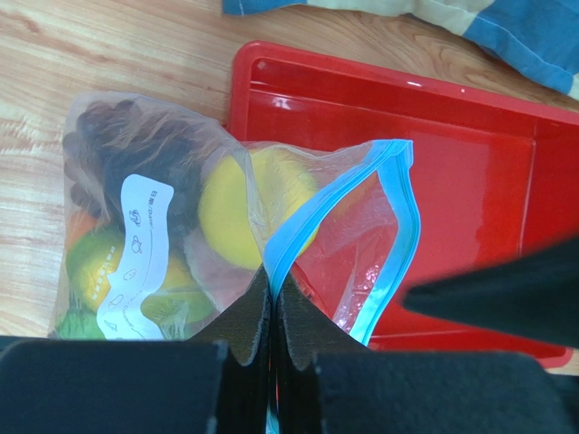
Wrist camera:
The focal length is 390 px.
estimated 3D distance, point x=561, y=113 to point x=138, y=48 ... 0.437m
point x=479, y=201 depth (from camera) ... 0.495m
point x=94, y=45 depth (from camera) ... 0.326m
